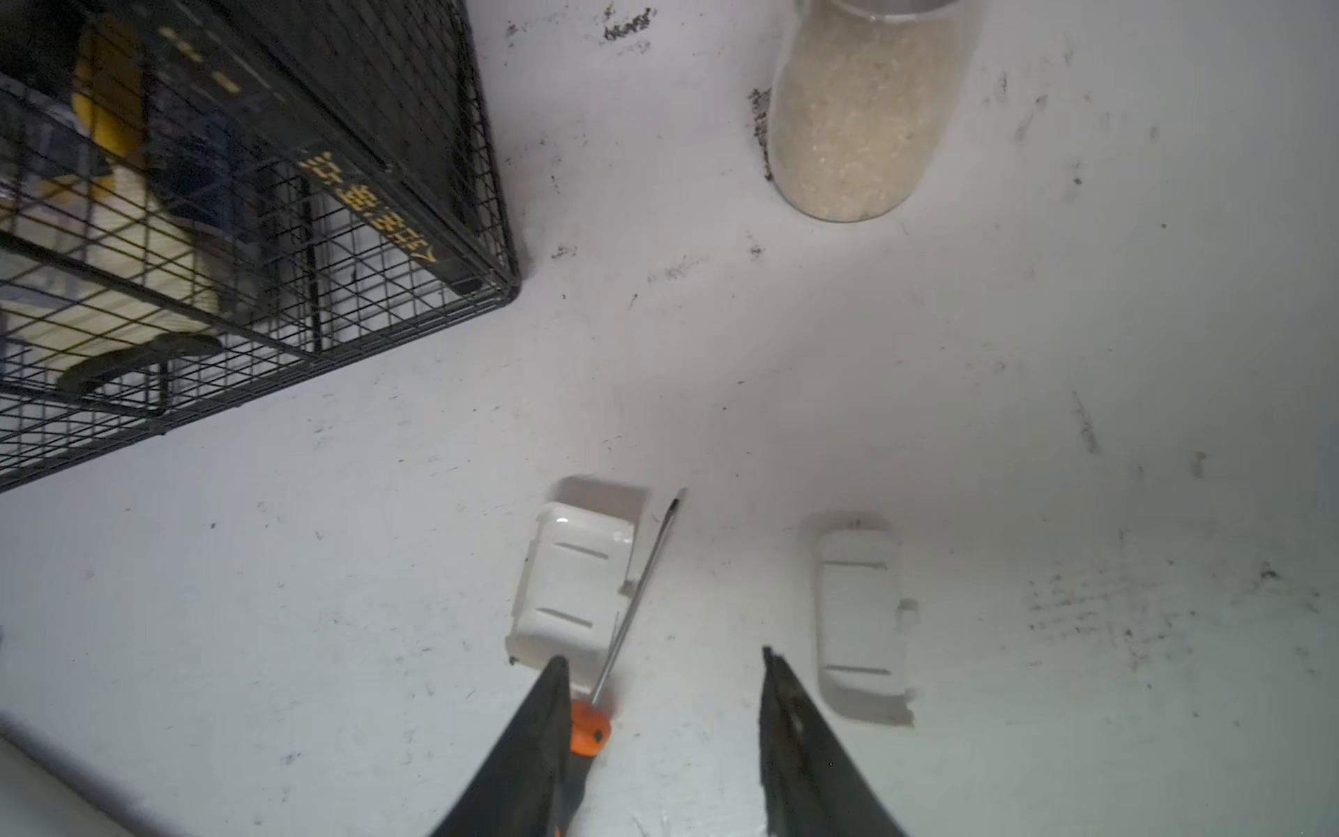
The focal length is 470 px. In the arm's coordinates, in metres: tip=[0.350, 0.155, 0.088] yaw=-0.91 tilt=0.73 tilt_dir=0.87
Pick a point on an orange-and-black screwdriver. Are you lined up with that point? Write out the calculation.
Orange-and-black screwdriver: at (637, 579)
Going straight down, the gripper lands at: (701, 617)
Error right in the image ≈ -0.024 m
Error up in the image ≈ 0.012 m
Image right, in the arm's axes = (cos(yaw), sin(yaw)) = (cos(-0.91), sin(-0.91)) = (0.614, -0.790)
Image up, in the arm's axes = (-sin(yaw), cos(yaw)) = (0.790, 0.614)
Move = error right · image right + error up · image up = -0.024 · (0.614, -0.790) + 0.012 · (0.790, 0.614) = (-0.005, 0.026) m
Target = tip + move = (0.350, 0.155) + (-0.005, 0.026) = (0.345, 0.181) m
Length of the move = √((-0.005)² + 0.026²) = 0.026 m
Lined up (within 0.02 m)? 0.026 ≥ 0.02, so no
